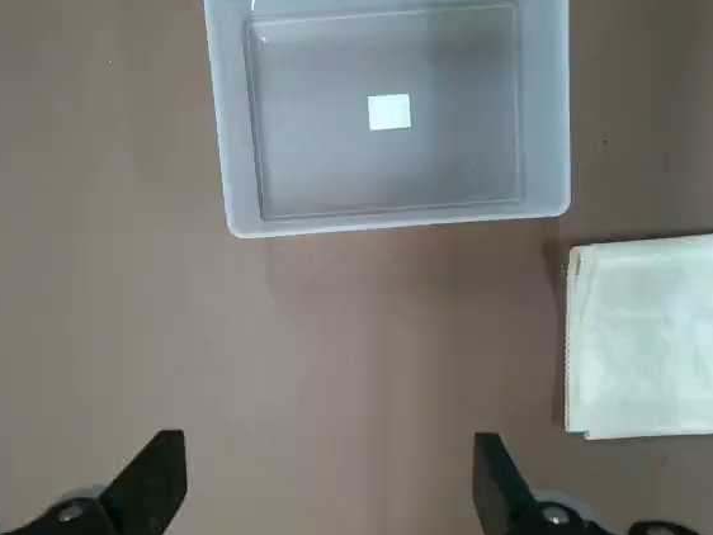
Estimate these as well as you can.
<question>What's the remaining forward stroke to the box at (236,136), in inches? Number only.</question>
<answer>13.8</answer>
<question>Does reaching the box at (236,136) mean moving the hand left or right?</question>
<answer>left</answer>
